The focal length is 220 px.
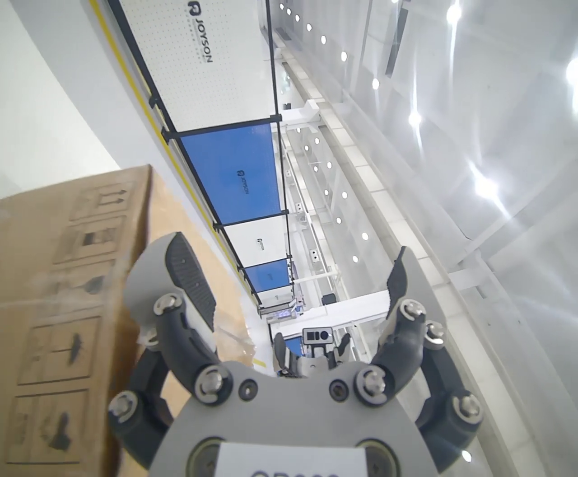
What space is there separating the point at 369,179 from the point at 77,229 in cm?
843.1

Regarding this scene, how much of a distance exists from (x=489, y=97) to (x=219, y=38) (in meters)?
5.031

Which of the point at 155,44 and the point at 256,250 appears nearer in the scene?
the point at 155,44

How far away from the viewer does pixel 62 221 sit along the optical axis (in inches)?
6.18

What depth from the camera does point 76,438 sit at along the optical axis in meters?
0.089

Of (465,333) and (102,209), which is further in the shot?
(465,333)

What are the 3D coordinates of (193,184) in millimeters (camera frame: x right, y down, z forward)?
(-1228, -651, 2584)

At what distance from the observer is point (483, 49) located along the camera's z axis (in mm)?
3481

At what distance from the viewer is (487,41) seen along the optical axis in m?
3.333

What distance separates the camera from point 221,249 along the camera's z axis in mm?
3403

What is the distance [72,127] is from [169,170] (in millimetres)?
1994

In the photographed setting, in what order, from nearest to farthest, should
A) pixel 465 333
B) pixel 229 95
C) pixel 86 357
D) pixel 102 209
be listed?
1. pixel 86 357
2. pixel 102 209
3. pixel 229 95
4. pixel 465 333

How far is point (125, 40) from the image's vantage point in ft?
4.902

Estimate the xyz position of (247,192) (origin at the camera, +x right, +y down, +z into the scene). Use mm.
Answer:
(-628, -610, 2860)

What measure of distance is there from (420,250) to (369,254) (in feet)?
5.643

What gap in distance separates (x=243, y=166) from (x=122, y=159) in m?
1.325

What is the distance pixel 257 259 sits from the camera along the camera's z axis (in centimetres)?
425.7

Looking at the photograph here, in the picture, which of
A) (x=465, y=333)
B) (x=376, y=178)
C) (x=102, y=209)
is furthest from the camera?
(x=376, y=178)

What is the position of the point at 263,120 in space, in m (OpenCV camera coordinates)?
(-0.312, -1.188, 2.152)

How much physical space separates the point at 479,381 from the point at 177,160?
27.264 feet

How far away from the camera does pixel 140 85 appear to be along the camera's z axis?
5.507 feet

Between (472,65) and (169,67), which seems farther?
(472,65)

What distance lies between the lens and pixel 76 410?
0.095 m
